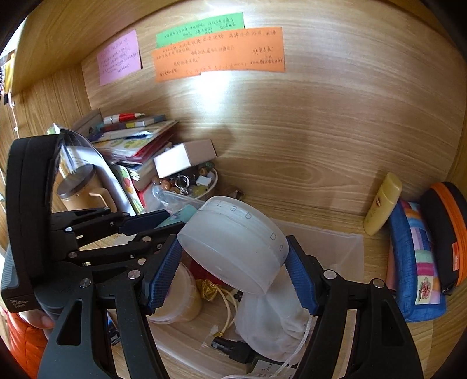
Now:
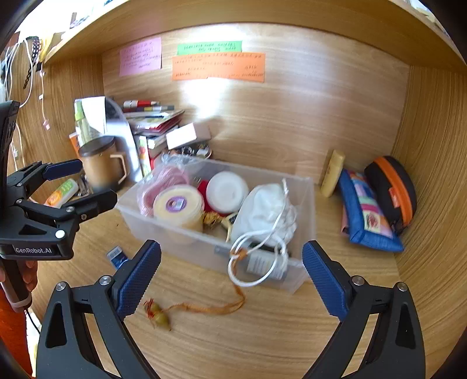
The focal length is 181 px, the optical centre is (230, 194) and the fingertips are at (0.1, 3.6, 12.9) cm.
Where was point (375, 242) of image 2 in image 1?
[421, 316]
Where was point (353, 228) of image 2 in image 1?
[402, 303]
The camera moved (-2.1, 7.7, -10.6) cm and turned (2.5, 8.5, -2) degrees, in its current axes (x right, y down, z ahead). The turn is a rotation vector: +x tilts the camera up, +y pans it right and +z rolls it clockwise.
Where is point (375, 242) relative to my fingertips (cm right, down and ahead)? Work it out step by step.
In image 1: (421, 316)
Lens distortion: too large to triangulate
Depth by eye ≈ 20.3 cm
Right of the camera ≈ 22.3 cm
Down from the camera ≈ 7.5 cm
Offset = (right, down, depth) - fingertips = (22.3, 7.5, 20.3) - (0.1, 3.6, 12.9) = (22.2, 3.9, 7.4) cm
Between the fingers? no
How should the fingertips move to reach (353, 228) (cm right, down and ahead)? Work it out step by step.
In image 1: (402, 303)
Lens distortion: too large to triangulate
Depth by eye ≈ 22.4 cm
Right of the camera ≈ 18.6 cm
Down from the camera ≈ 5.1 cm
Offset = (right, down, depth) - fingertips = (18.6, 5.1, 22.4) - (0.1, 3.6, 12.9) = (18.5, 1.5, 9.5) cm
Between the fingers? no
